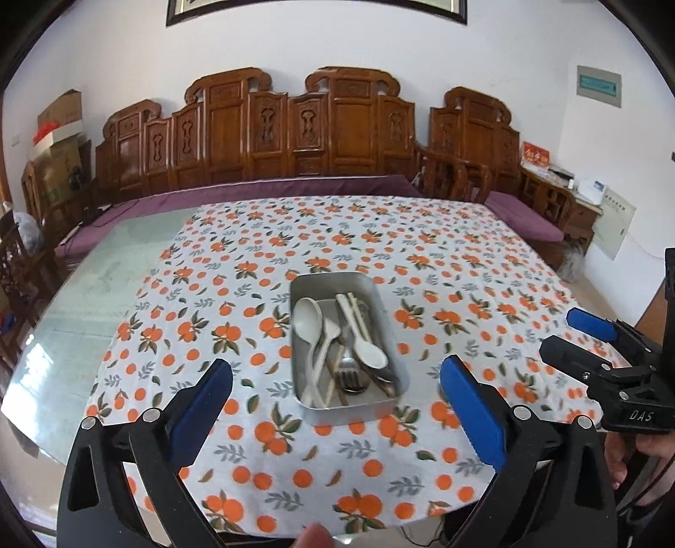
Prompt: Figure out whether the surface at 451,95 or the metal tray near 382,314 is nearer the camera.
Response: The metal tray near 382,314.

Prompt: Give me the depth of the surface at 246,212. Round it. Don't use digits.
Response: Sixty-nine centimetres.

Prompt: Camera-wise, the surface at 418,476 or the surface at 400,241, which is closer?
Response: The surface at 418,476.

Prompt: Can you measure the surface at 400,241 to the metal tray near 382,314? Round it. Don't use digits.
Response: Twenty-nine centimetres.

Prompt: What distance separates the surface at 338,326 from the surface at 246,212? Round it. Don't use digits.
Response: Fifty centimetres.

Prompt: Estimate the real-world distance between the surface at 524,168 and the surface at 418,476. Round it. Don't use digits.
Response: One hundred eighty-six centimetres.

